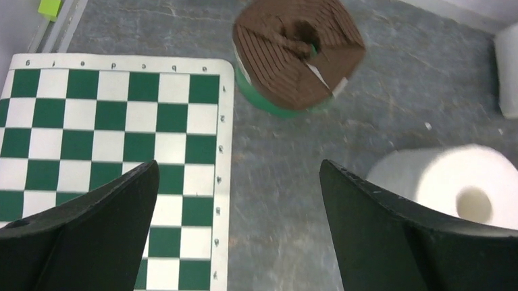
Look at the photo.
In a selfie-style mirrored version of this photo, is the white roll near (509,38) on the right side?
[a] no [b] yes

a

Camera's-eye view: which sideways move, left or right, would risk hitting the white roll near (509,38)?
[a] left [b] right

b

